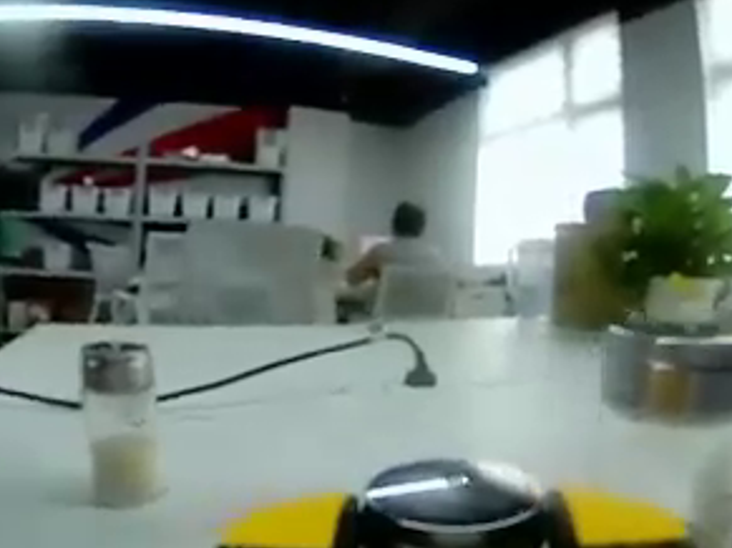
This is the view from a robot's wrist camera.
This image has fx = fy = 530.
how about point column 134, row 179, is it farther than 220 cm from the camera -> Yes.
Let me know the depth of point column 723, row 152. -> Approximately 230 cm.
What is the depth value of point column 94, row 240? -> Approximately 463 cm.
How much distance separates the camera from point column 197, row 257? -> Approximately 157 cm.
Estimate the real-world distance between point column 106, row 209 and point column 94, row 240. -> Approximately 32 cm.
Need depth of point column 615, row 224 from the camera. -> Approximately 103 cm.
